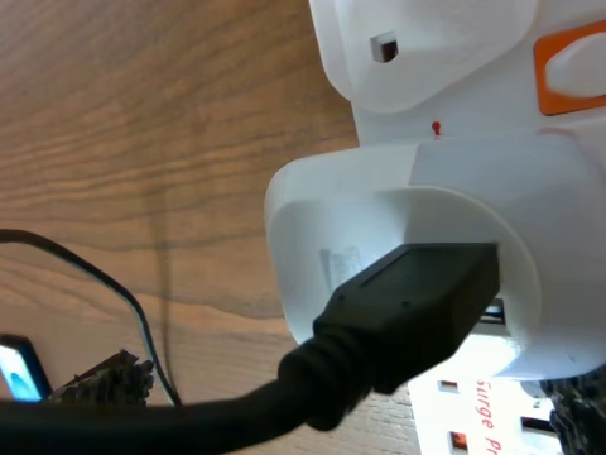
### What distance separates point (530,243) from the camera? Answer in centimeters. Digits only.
5.9

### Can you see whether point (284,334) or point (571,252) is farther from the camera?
point (284,334)

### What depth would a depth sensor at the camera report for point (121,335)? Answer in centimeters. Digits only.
26.5

